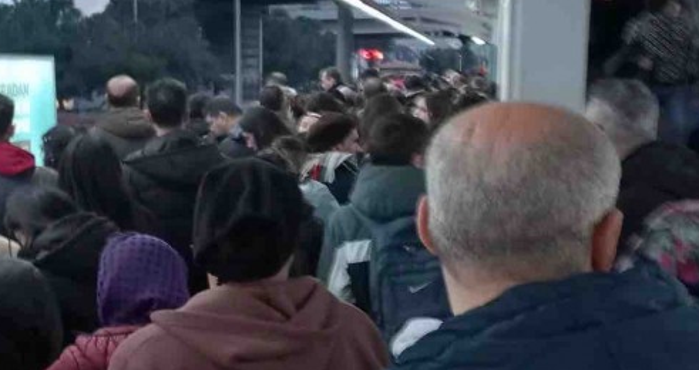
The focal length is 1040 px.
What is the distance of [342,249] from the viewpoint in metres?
4.04

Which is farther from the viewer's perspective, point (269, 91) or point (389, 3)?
point (389, 3)

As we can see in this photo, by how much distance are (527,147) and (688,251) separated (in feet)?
4.29

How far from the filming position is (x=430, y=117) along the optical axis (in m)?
7.11

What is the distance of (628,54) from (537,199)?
3578 millimetres

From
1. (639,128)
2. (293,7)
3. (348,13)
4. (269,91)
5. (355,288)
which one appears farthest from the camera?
(293,7)

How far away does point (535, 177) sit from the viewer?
1.46 m

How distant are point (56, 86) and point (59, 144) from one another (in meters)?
3.31

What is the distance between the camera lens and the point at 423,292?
375 cm

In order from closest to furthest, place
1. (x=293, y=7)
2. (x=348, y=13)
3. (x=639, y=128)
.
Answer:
(x=639, y=128) → (x=348, y=13) → (x=293, y=7)

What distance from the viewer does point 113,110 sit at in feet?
18.3

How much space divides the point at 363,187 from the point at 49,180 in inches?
59.6

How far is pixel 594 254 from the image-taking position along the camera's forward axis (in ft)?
5.05

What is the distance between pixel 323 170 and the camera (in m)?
5.20

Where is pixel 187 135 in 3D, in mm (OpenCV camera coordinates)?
(-740, -224, 4724)

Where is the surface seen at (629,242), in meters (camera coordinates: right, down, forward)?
(0.78, 0.16, 2.92)

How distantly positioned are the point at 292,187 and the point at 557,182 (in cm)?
103

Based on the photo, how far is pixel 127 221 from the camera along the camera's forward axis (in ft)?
14.8

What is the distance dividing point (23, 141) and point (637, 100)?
546 centimetres

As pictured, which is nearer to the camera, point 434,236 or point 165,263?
point 434,236

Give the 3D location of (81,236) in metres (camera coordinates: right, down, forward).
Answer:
(-0.84, 0.16, 3.24)

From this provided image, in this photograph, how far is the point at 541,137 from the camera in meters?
1.48

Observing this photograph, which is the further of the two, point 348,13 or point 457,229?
point 348,13
